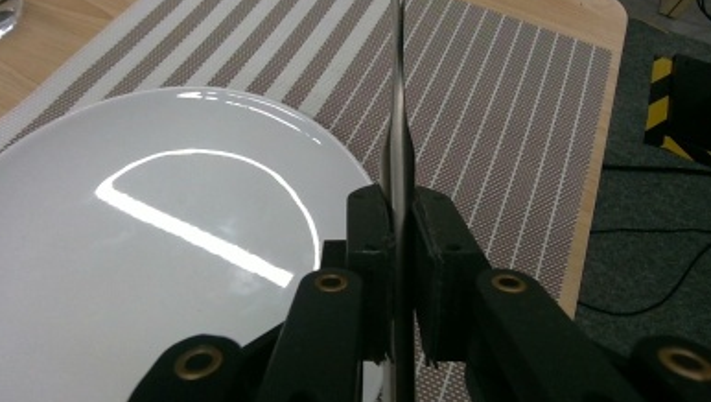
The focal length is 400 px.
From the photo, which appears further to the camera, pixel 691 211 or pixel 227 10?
pixel 691 211

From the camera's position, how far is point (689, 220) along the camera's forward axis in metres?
0.882

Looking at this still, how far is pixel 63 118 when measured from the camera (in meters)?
0.196

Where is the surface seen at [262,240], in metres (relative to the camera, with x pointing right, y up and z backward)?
(-0.044, -0.019, -0.189)

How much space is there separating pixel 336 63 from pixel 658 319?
87.5 centimetres

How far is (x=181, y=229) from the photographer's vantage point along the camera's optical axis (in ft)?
0.622

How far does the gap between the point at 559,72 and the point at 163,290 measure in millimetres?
259

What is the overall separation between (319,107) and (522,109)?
12.1 cm

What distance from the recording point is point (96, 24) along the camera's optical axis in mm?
250

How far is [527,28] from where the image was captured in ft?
0.882

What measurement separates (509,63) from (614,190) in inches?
32.28

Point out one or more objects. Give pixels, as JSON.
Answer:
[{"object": "knife", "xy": [395, 83]}]

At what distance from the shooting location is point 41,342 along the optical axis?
0.166 m

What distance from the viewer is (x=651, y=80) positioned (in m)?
1.057

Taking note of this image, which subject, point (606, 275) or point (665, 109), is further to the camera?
point (665, 109)

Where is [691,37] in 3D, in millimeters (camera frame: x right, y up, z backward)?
(980, 475, -1140)

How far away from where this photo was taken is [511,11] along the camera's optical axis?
0.276 m

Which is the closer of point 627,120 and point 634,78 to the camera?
point 627,120
